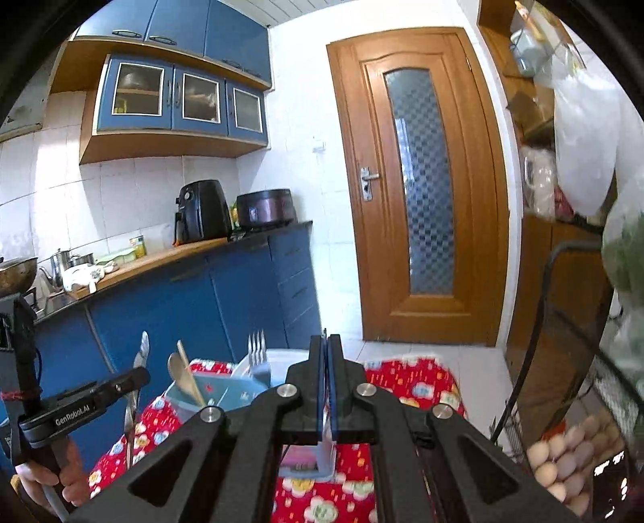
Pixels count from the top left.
Need the closer of the pot located at column 266, row 207 and the air fryer located at column 201, row 211 to the camera.
Answer: air fryer
Does the holder located at column 217, row 390 appear closer to the camera than the wooden door located at column 419, row 181 in this picture? Return a boolean.
Answer: True
Give me the depth of the surface at column 325, row 231. Report lengths in cm. Round it.
Answer: 145
What's the straight distance from the pot located at column 266, row 207 over to the holder located at column 217, row 390? Report lengths in cm. Round it.
Answer: 108
I'd like the distance from the camera to the surface at column 217, row 88. Report lengths in cm. Round it.
Answer: 93
How far apart, point to point, are the air fryer located at column 201, row 211 and the wooden door located at column 419, row 181? Report lengths in cm. Round it.
Answer: 106
Find the distance between the surface at column 384, row 189 and the camera. Report lengths in cm. Round it.
Answer: 121
